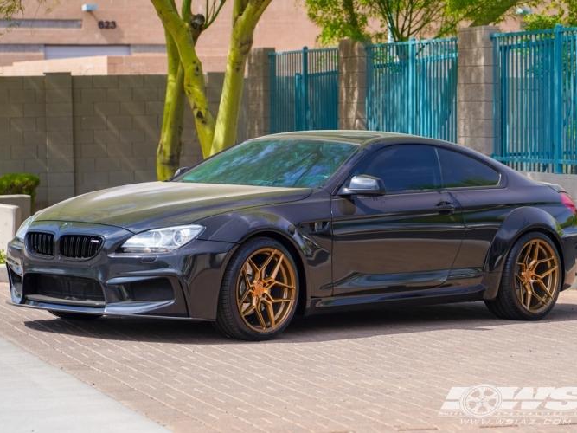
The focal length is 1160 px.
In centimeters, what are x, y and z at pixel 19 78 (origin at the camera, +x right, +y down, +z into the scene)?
(-503, -258, 2168)

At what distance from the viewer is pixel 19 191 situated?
67.8 ft

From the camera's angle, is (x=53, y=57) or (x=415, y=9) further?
(x=53, y=57)

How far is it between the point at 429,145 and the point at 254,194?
6.03ft

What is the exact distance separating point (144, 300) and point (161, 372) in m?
0.99

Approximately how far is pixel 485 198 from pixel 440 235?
657 mm

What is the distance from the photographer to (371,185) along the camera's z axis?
28.6ft

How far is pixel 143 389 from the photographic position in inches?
263

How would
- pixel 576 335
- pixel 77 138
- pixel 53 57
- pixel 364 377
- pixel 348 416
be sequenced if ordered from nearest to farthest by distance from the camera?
1. pixel 348 416
2. pixel 364 377
3. pixel 576 335
4. pixel 77 138
5. pixel 53 57

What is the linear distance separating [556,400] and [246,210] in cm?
270

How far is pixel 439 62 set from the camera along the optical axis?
16.7 m

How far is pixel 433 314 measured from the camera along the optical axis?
10.3 meters

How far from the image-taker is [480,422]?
6128mm

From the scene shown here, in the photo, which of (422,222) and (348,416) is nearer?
(348,416)

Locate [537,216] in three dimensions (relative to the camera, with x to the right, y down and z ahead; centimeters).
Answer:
(212, 0, 986)

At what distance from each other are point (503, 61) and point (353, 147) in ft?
22.9

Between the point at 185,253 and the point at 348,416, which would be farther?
the point at 185,253

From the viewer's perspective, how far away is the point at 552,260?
393 inches

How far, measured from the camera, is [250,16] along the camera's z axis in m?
14.9

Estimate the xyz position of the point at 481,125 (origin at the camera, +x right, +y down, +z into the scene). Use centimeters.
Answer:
(263, -125, 1580)

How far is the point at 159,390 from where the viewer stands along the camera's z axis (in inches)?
263

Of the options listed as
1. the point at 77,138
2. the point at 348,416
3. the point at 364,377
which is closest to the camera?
the point at 348,416

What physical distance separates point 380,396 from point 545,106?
29.0ft
